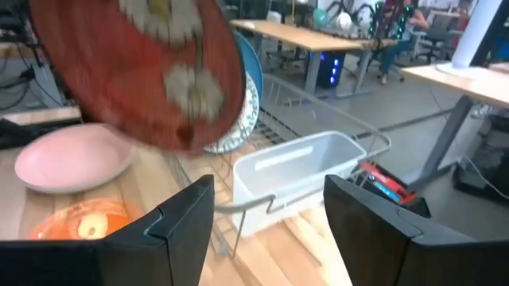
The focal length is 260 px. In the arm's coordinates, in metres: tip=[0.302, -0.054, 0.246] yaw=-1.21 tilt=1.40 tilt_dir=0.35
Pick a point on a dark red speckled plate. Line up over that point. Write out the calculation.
Dark red speckled plate: pixel (112, 63)
Going straight down, the gripper lands: below the picture
Error right in the picture ~ -0.145 m
Error up in the picture ~ 0.162 m
Picture right, in the arm's axes = (cos(yaw), sin(yaw)) = (cos(-1.21), sin(-1.21)) = (0.353, -0.936)
Picture up, in the arm's axes = (-sin(yaw), cos(yaw)) = (0.936, 0.353)
Move = error right * picture right + error up * picture up = -0.145 * (0.353, -0.936) + 0.162 * (0.936, 0.353) = (0.100, 0.193) m
Target = tip + move = (0.302, -0.054) + (0.100, 0.193) = (0.402, 0.139) m
Distance to move = sqrt(0.100**2 + 0.193**2) = 0.217 m
Already lined up (within 0.02 m)? 0.217 >= 0.02, so no
